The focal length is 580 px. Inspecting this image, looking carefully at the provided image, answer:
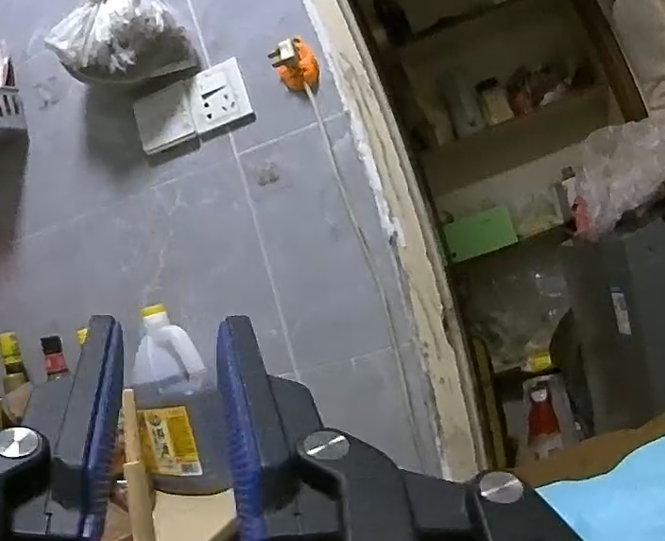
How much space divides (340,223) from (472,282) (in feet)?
4.19

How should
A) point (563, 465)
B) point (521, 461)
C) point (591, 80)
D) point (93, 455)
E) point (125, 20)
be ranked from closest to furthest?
point (93, 455) < point (563, 465) < point (125, 20) < point (521, 461) < point (591, 80)

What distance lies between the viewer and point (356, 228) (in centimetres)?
73.4

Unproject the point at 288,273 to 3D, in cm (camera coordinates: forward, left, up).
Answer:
(75.4, 5.7, -0.4)

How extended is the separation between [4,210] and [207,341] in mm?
428

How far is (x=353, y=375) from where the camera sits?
2.431 feet

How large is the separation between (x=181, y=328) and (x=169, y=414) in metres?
0.11

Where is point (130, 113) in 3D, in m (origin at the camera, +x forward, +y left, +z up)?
(0.794, 0.292, 0.231)

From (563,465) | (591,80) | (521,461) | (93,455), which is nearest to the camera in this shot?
(93,455)

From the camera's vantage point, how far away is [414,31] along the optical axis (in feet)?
6.48

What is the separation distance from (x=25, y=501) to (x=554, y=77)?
6.872 ft

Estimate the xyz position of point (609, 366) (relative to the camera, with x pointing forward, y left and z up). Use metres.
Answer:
(1.233, -0.656, -0.236)

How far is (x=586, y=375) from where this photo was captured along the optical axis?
1487mm

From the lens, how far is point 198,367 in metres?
0.71

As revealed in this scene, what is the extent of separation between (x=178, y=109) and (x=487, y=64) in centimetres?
148.1

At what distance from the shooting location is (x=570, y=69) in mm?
1845

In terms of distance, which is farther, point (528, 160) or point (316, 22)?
point (528, 160)

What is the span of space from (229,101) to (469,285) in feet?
4.42

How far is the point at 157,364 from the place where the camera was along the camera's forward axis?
0.72 meters

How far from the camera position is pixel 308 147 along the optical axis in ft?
2.43

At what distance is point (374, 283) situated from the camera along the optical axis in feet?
2.40

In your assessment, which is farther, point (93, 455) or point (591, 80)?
point (591, 80)

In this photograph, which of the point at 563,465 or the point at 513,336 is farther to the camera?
the point at 513,336
